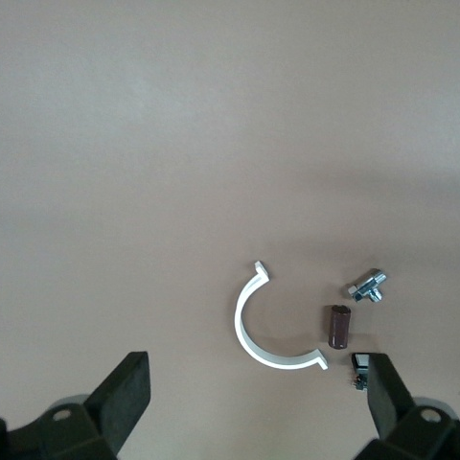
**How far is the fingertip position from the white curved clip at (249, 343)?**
17 inches.

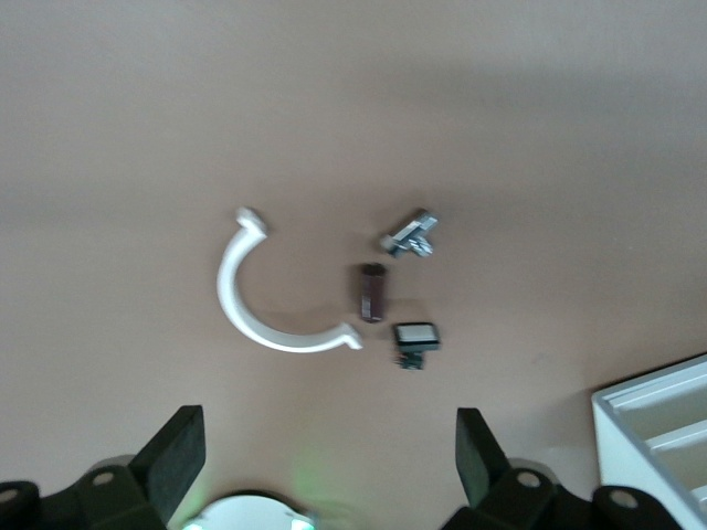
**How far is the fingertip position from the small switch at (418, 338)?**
13 inches.

